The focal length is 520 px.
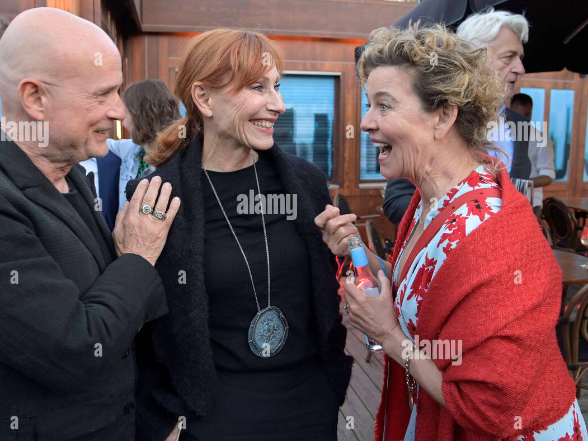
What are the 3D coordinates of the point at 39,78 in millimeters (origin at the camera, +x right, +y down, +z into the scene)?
(-570, -318, 1145)

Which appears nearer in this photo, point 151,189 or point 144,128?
point 151,189

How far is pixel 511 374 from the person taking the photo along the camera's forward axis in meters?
1.24

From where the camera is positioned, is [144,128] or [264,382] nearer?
[264,382]

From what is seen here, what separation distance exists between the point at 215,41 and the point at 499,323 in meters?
1.16

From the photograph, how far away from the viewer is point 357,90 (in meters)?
7.83

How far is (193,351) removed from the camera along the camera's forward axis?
5.06 feet

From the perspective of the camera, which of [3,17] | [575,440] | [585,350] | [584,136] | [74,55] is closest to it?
[74,55]

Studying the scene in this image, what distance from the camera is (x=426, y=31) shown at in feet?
4.97

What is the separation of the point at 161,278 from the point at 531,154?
18.7ft

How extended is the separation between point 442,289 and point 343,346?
0.60m

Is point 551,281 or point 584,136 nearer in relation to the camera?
point 551,281

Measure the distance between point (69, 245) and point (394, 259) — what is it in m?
1.06

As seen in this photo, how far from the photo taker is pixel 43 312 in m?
1.02

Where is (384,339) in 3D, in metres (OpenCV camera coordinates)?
(0.25, 0.33, 1.47)

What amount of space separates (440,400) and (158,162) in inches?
45.7

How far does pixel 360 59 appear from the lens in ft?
5.47

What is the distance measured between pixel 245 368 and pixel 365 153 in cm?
683

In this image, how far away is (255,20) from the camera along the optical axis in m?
7.14

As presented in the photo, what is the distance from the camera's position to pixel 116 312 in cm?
115

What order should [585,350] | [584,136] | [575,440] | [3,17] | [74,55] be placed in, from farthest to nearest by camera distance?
[584,136]
[585,350]
[3,17]
[575,440]
[74,55]

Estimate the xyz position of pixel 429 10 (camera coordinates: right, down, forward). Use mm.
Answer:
(955, -1483, 3778)

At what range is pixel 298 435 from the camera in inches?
64.8
